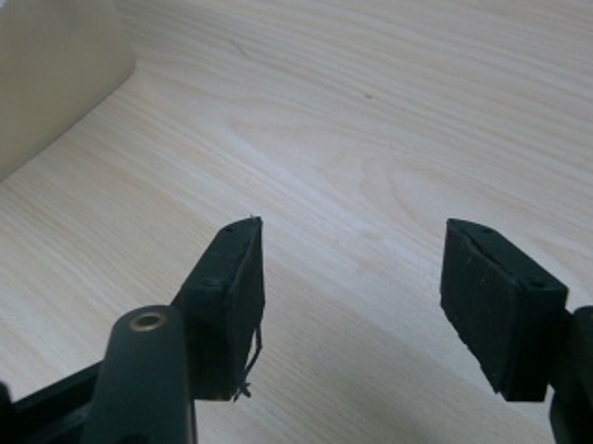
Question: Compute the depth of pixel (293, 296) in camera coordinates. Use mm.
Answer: I'd estimate 162 mm.

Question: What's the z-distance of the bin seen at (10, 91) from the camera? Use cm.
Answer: It's 19.2 cm away.

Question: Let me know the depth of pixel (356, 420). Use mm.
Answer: Its depth is about 136 mm.

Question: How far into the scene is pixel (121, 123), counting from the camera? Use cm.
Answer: It's about 22.5 cm away.

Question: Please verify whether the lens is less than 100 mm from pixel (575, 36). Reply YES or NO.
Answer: NO

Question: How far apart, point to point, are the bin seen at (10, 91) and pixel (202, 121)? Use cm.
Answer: ~8.7 cm

